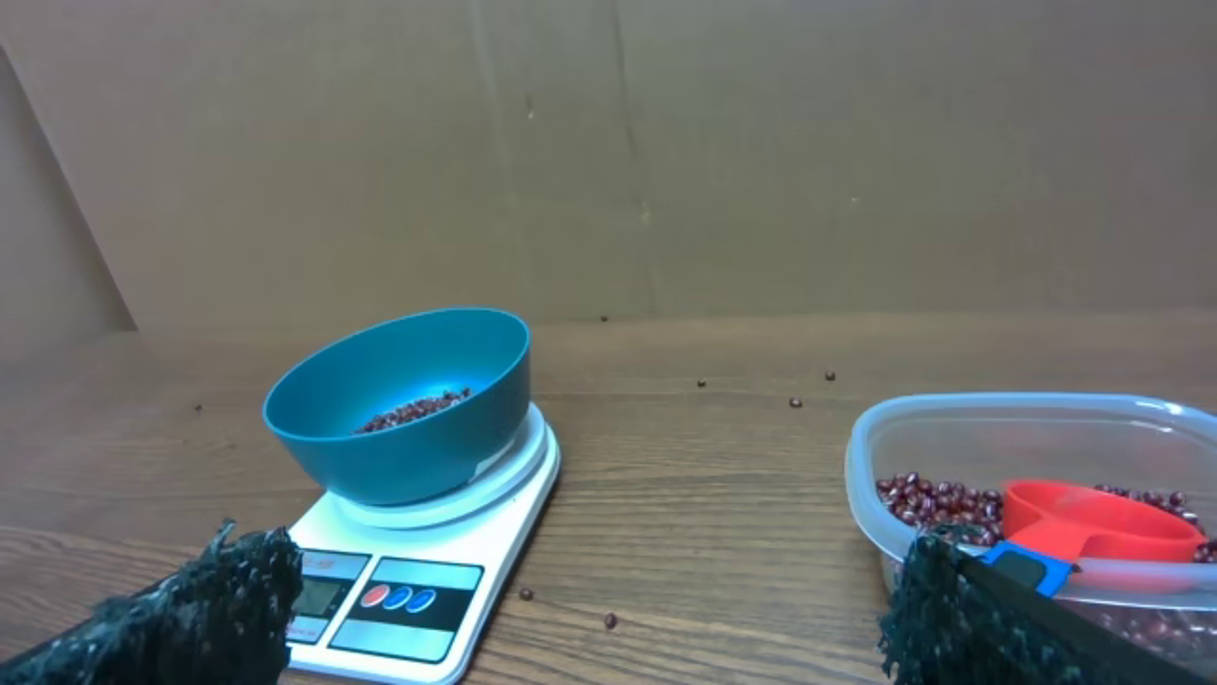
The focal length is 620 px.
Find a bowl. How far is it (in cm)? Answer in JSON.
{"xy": [442, 351], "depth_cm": 47.0}
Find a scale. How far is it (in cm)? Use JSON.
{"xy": [407, 564], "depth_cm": 34.5}
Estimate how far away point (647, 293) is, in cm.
64.5
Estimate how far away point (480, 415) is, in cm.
34.6
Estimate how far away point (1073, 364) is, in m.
0.455
